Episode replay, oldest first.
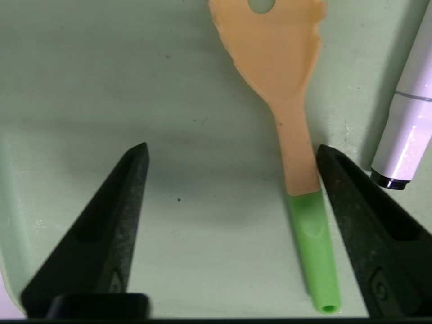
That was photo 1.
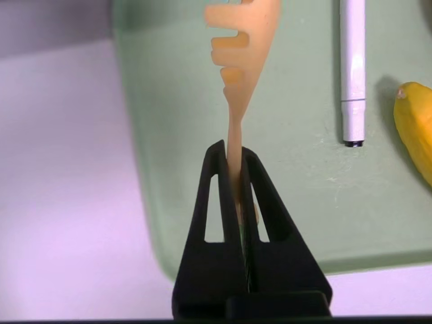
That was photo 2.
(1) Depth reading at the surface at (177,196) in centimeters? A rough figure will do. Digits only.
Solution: 25
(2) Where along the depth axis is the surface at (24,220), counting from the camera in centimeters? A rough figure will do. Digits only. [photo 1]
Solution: 14
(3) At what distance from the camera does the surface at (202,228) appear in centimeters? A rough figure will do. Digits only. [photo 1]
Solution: 14
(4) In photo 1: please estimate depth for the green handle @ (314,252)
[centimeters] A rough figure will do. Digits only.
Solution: 13
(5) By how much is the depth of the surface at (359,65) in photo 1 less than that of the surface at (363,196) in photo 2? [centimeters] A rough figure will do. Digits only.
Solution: 14
